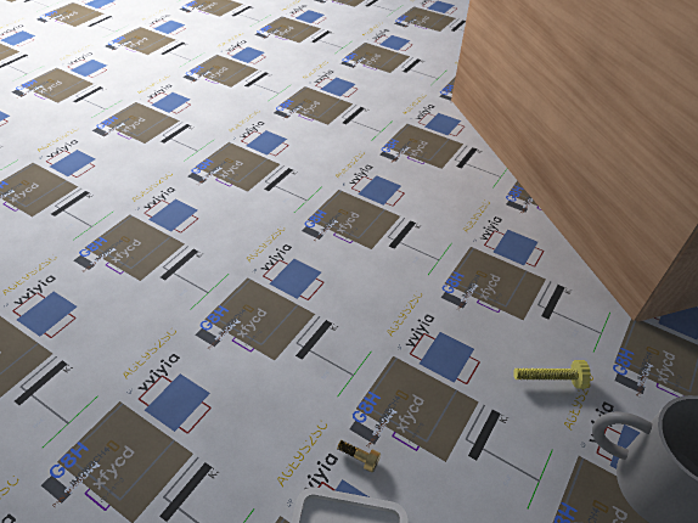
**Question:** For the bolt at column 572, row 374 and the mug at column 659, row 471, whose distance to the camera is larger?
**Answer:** The bolt.

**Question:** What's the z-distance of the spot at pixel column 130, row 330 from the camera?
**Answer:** 60.9 centimetres.

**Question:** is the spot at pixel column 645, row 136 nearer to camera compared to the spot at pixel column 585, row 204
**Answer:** Yes.

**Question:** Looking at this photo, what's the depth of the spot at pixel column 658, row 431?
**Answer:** 45.6 centimetres.

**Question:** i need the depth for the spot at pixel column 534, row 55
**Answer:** 71.8 centimetres.

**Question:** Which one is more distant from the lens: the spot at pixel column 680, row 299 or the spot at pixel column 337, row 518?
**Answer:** The spot at pixel column 680, row 299.

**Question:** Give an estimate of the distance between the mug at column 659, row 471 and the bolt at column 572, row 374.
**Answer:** 12.9 centimetres.

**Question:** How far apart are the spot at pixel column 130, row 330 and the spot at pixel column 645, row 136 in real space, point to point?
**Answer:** 56.8 centimetres.

